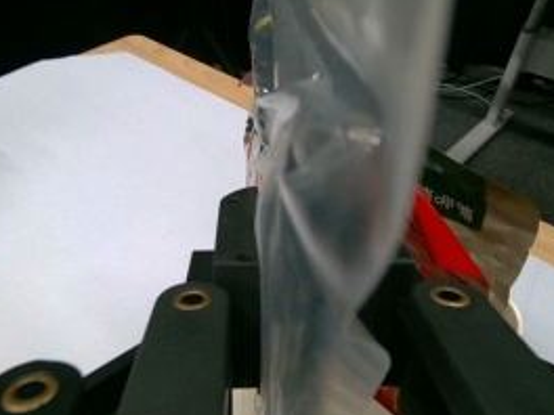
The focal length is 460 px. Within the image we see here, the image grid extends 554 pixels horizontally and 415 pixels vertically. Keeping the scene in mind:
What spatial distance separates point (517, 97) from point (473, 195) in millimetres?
1954

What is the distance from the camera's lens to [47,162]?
494 mm

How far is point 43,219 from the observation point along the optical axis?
17.05 inches

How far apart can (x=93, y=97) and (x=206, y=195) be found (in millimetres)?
254

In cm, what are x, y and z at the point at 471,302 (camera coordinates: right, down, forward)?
(3.0, 1.5, 7.2)

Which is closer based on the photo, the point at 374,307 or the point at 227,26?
the point at 374,307

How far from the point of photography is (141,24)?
1470 millimetres

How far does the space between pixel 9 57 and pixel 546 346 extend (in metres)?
1.321

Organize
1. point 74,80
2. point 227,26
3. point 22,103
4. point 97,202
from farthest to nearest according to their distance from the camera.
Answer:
point 227,26
point 74,80
point 22,103
point 97,202

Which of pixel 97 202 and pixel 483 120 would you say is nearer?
pixel 97 202

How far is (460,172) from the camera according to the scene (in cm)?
24.1

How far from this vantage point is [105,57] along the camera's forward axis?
26.61 inches

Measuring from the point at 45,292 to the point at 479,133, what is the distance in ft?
5.359

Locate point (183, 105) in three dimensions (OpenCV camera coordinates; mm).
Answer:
(-122, -133, 585)

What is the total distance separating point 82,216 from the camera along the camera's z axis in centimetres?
43.9

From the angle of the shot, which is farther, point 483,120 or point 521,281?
point 483,120

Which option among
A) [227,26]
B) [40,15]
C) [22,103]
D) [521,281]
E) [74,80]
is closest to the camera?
[521,281]

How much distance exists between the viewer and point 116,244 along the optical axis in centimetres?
41.5

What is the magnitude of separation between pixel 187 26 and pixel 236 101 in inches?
44.95

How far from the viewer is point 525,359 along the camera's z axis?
5.9 centimetres

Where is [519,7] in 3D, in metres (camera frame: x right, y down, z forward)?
(0.952, -0.790, 1.812)

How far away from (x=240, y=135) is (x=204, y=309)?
1.589 ft

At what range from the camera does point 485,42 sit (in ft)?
6.451
